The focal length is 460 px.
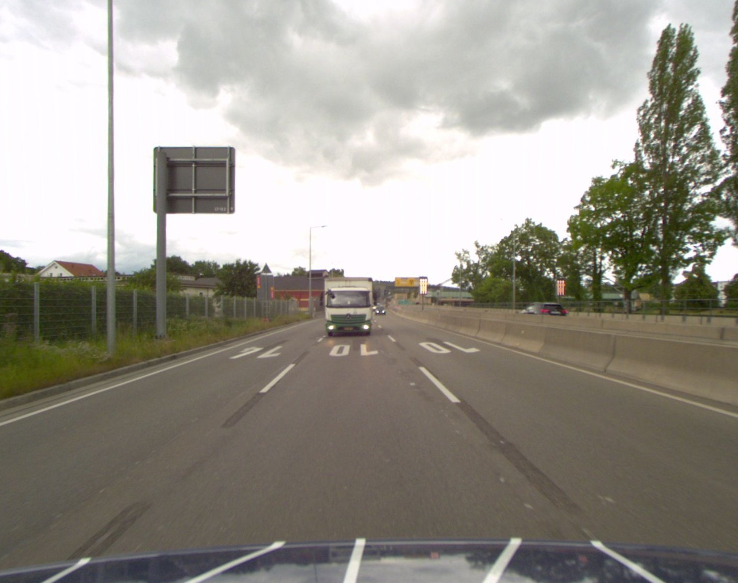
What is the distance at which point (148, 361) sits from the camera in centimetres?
1279

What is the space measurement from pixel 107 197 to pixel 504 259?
177 ft

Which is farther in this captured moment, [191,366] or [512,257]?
[512,257]

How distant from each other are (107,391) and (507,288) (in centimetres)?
7071

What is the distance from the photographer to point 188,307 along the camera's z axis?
71.1 ft

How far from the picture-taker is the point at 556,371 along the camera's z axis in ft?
33.9

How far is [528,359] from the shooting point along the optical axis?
12.5 m

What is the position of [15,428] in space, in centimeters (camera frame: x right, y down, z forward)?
(-517, 200, 656)

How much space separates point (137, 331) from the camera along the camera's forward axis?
55.2 feet

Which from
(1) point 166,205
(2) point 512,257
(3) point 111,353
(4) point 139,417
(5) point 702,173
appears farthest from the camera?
(2) point 512,257

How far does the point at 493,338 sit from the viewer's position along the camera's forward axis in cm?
1753

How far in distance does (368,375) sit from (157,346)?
944 cm

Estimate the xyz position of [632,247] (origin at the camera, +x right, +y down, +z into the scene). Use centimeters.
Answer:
(2167, -358, 3841)

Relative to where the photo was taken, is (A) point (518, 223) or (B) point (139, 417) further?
(A) point (518, 223)

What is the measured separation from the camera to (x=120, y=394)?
29.4 feet

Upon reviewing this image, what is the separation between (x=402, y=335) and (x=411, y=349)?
675 cm

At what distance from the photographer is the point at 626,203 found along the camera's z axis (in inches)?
1300

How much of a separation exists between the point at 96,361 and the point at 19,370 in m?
2.33

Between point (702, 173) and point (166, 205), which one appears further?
point (702, 173)

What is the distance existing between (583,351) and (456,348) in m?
5.63

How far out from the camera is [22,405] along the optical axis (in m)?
7.58

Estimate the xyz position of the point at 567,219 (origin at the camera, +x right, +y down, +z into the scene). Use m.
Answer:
(16.34, -5.83, 38.39)

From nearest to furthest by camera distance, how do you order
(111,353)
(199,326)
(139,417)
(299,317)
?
(139,417) → (111,353) → (199,326) → (299,317)
